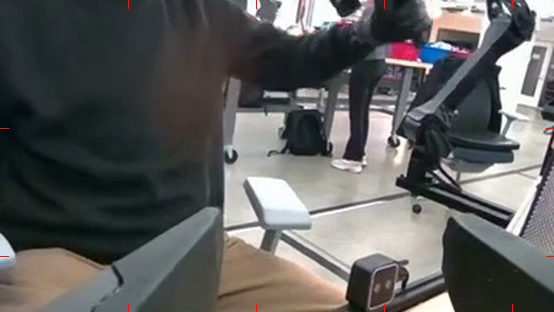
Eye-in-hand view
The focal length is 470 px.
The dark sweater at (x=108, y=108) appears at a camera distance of 63.5 cm.
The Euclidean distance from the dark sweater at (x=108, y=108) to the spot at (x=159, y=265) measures 60.2 cm.
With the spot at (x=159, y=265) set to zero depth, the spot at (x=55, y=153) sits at 54.8 cm.
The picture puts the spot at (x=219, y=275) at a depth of 10.1 cm.
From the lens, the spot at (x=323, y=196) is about 342.2 cm away.
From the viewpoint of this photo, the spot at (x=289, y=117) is 448.9 cm away.
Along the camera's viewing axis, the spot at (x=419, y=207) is 351.6 cm out.
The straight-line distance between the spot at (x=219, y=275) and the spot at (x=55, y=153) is 59.3 cm.
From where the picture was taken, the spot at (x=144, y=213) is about 67.7 cm away.
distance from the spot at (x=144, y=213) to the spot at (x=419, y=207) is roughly 312.5 cm
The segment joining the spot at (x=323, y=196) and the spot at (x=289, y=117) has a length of 127.6 cm.
